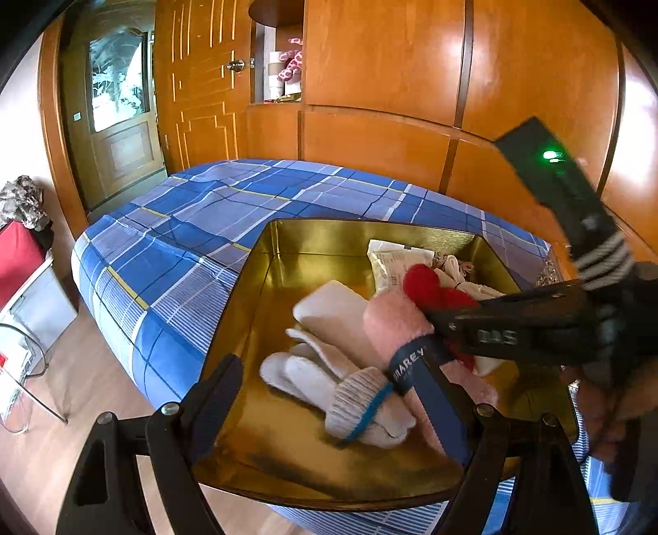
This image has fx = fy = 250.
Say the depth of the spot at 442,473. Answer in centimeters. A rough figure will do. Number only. 13
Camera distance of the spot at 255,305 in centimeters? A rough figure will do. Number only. 25
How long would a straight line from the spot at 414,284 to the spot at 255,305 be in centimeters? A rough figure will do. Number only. 15
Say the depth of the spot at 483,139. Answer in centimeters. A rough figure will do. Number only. 39
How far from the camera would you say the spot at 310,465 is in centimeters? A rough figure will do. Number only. 15
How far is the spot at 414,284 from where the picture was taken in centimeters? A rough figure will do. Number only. 19
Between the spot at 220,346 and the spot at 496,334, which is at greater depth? spot at 220,346
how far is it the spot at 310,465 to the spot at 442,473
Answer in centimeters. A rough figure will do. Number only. 10
